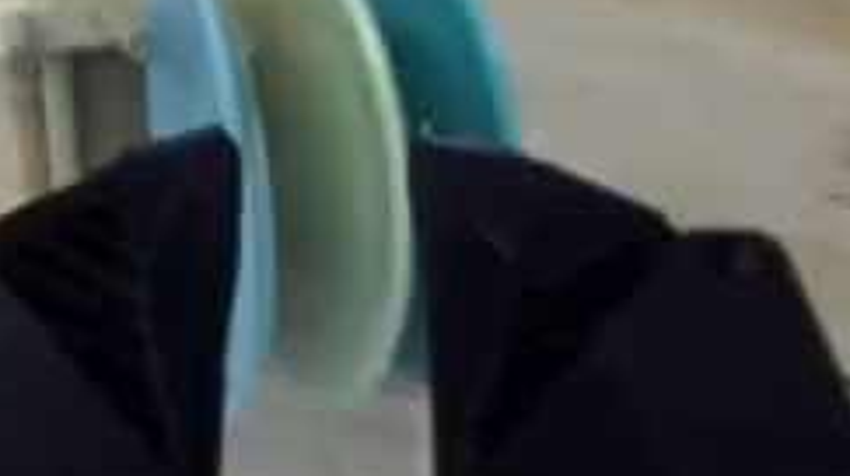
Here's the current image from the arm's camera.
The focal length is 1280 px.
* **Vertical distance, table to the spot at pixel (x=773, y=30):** 0.000 m.
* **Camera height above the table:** 0.362 m.
